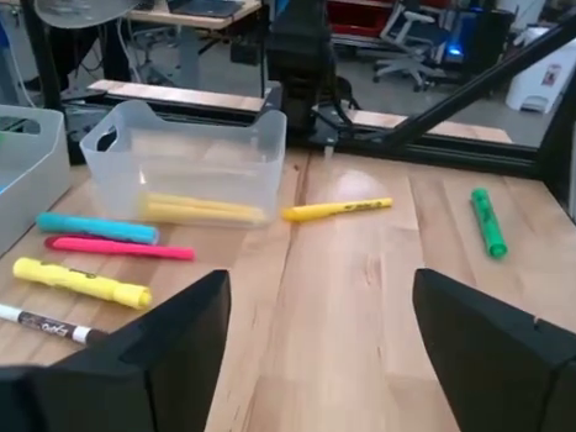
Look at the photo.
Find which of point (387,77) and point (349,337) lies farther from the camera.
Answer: point (387,77)
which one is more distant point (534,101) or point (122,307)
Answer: point (534,101)
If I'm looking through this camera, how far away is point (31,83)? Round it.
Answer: approx. 100 inches
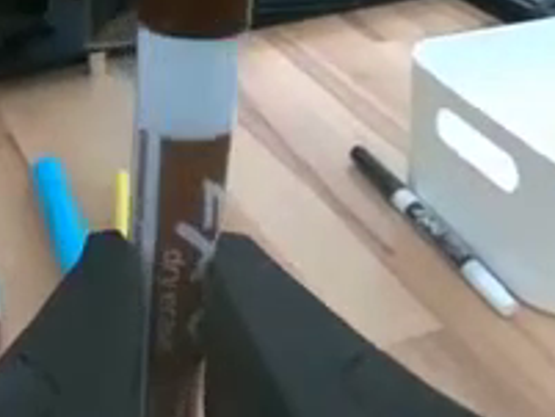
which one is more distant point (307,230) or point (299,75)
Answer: point (299,75)
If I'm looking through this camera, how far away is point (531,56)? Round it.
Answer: approx. 20 inches
